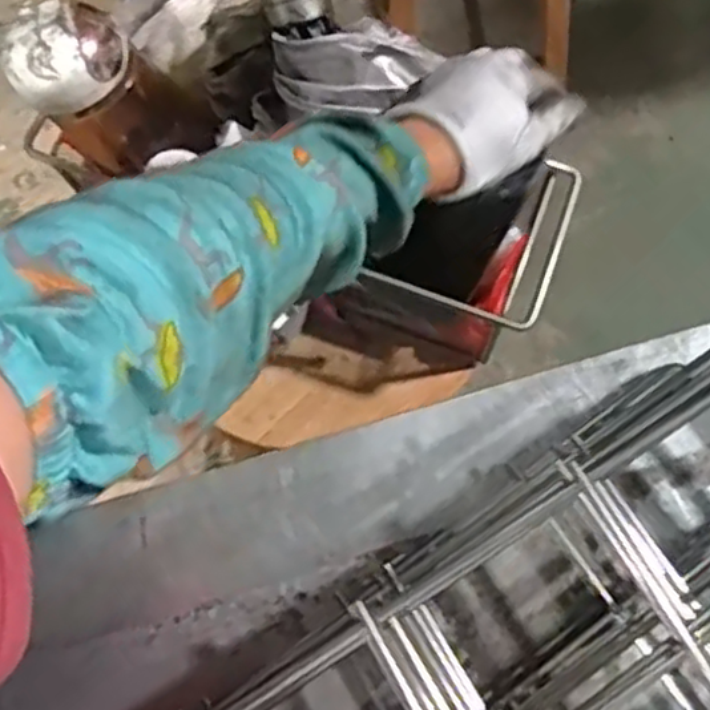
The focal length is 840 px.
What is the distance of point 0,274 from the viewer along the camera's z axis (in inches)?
10.81

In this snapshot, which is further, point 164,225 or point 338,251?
point 338,251

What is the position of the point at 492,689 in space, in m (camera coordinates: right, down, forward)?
(0.049, 0.115, 0.306)

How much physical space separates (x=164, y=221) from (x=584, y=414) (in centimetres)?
17.7

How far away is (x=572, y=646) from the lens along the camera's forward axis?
0.997 feet

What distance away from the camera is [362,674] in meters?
0.31

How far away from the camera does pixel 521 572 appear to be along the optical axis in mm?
314

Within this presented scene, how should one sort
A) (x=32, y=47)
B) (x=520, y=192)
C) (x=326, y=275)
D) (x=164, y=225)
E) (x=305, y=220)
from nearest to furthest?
(x=164, y=225) < (x=305, y=220) < (x=326, y=275) < (x=32, y=47) < (x=520, y=192)

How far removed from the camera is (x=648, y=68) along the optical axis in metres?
1.27

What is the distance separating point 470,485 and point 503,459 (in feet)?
0.05

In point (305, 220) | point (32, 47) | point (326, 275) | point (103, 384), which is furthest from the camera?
point (32, 47)

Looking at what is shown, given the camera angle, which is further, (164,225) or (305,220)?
(305,220)

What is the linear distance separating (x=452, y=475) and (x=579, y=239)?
3.299 ft

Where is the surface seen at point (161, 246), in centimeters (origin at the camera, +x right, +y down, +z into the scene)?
(-7.0, -4.1, 31.3)

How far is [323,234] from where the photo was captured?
379 mm

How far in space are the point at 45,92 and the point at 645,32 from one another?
3.677 ft

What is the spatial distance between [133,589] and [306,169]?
0.18 m

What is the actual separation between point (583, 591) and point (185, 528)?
147 millimetres

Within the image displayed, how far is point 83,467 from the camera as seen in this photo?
29.5 centimetres

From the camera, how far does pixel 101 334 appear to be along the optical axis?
0.28m

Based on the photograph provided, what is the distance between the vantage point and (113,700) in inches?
12.50

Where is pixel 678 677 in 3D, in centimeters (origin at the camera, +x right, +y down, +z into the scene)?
(11.6, 11.4, 30.6)

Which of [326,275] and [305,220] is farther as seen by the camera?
[326,275]
